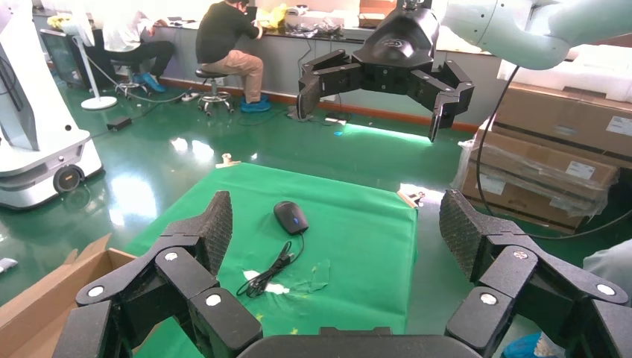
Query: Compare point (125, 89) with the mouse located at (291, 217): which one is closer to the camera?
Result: mouse located at (291, 217)
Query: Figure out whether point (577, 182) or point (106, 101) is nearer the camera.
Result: point (577, 182)
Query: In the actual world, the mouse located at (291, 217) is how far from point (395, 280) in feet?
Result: 0.9
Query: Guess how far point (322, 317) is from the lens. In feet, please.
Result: 1.8
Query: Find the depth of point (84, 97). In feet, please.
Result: 12.0
